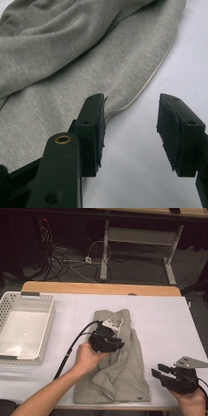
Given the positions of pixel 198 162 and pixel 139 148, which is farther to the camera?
pixel 139 148

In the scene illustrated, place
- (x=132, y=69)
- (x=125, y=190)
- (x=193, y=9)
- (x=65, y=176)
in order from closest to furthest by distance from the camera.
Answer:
(x=65, y=176), (x=125, y=190), (x=132, y=69), (x=193, y=9)

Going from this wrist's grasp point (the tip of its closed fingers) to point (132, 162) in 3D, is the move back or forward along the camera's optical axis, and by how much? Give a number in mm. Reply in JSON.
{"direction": "forward", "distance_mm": 28}

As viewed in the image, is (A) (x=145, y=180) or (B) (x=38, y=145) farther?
(B) (x=38, y=145)

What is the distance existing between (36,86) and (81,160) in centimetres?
14.6

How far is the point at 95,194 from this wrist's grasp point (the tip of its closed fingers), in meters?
0.065

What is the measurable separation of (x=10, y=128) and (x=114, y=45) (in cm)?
13.4

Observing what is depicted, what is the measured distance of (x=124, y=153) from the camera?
145 millimetres

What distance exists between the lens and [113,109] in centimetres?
16.3

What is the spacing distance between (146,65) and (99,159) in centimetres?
13.1

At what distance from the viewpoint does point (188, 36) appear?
0.661ft

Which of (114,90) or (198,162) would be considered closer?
(198,162)

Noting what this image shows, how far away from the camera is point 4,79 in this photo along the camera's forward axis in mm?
186

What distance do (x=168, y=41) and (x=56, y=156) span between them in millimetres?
178

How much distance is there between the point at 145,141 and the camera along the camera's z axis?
146 mm

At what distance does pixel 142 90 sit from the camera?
0.570 feet

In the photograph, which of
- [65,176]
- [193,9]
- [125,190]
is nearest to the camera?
[65,176]

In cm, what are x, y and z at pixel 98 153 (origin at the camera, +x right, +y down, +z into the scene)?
(-0.2, 2.1, 7.8)

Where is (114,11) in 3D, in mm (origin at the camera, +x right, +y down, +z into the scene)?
(13, -105, 212)

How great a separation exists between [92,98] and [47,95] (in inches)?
4.17

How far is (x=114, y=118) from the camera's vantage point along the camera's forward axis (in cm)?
16.4

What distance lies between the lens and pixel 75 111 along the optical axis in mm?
176

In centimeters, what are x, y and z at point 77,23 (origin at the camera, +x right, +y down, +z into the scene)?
(-2.6, -8.2, 19.2)

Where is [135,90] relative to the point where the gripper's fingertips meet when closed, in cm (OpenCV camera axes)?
(1.3, -1.9, 6.2)

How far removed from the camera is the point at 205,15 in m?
0.215

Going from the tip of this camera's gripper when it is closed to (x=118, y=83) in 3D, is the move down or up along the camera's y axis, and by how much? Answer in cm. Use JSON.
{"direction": "up", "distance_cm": 2.6}

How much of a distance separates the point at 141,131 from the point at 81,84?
7.9 cm
